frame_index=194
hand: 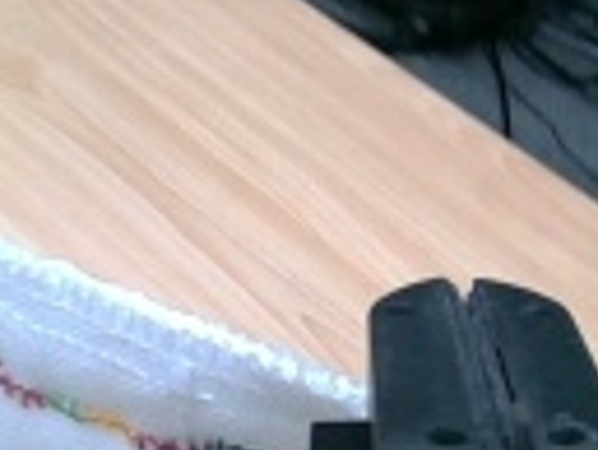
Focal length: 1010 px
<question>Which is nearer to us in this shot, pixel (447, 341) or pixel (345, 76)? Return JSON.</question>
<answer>{"estimate": "pixel (447, 341)"}</answer>
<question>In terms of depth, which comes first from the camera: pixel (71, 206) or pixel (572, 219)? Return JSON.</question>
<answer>{"estimate": "pixel (71, 206)"}</answer>
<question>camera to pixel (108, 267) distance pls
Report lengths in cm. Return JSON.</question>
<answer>{"estimate_cm": 40.3}</answer>
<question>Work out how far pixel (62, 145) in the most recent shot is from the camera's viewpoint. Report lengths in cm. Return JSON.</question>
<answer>{"estimate_cm": 45.4}</answer>
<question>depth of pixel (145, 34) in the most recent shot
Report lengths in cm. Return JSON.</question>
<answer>{"estimate_cm": 53.4}</answer>
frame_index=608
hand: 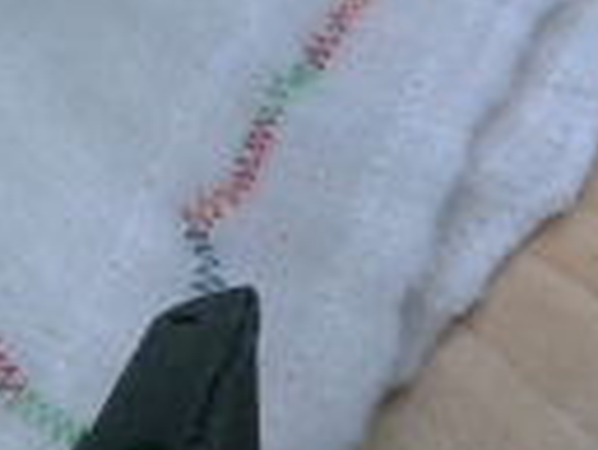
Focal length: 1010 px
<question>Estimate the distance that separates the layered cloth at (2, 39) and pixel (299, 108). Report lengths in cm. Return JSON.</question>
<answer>{"estimate_cm": 4.7}</answer>
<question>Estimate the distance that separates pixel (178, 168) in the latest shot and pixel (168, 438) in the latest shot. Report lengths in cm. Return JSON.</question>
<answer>{"estimate_cm": 8.6}</answer>
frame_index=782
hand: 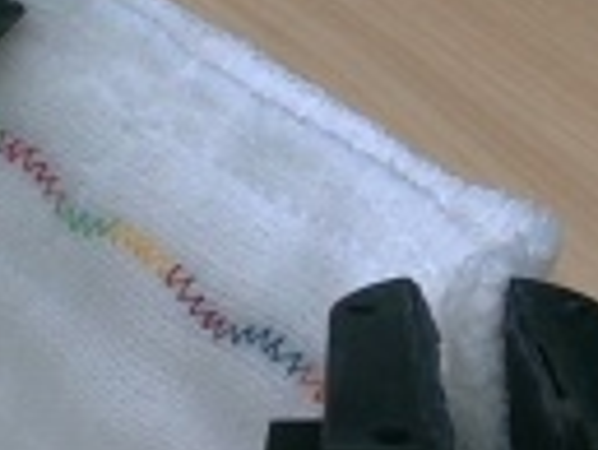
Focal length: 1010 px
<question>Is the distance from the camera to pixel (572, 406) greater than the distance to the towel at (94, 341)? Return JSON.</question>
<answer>{"estimate": false}</answer>
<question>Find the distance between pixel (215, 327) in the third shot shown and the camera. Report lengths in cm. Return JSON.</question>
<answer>{"estimate_cm": 11.7}</answer>
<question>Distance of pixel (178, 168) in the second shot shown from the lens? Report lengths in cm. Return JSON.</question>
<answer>{"estimate_cm": 15.4}</answer>
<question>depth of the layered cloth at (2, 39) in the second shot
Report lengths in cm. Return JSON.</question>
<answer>{"estimate_cm": 16.2}</answer>
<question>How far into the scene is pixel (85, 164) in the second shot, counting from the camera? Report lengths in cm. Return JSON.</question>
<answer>{"estimate_cm": 15.4}</answer>
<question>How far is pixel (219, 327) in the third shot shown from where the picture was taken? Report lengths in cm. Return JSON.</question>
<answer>{"estimate_cm": 11.6}</answer>
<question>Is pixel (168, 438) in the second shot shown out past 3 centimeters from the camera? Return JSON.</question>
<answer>{"estimate": true}</answer>
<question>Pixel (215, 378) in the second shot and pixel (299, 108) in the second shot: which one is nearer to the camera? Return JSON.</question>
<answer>{"estimate": "pixel (215, 378) in the second shot"}</answer>
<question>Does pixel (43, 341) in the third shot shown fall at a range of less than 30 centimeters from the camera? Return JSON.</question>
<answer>{"estimate": true}</answer>
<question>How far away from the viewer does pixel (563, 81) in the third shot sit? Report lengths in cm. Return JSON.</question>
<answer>{"estimate_cm": 31.5}</answer>
